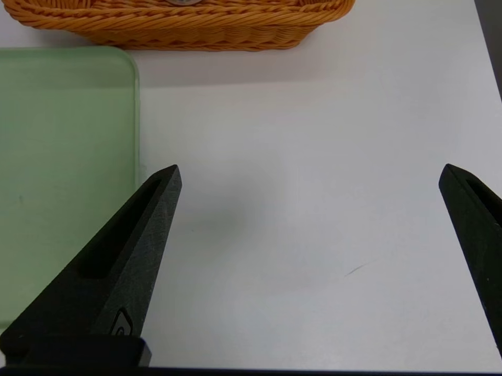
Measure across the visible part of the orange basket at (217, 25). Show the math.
Real size ≈ 24.6 cm
Edges: (25, 25), (319, 25)
Size in pixels = 319 - 25 = 294 px
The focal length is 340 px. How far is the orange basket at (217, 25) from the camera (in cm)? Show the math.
Depth = focal length * real size / size in pixels = 340 * 24.6 / 294 = 28.4 cm
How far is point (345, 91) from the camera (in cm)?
37.5
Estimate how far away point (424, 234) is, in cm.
34.0
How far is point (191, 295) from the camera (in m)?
0.31
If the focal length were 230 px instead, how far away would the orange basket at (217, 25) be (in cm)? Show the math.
Depth = focal length * real size / size in pixels = 230 * 24.6 / 294 = 19.2 cm
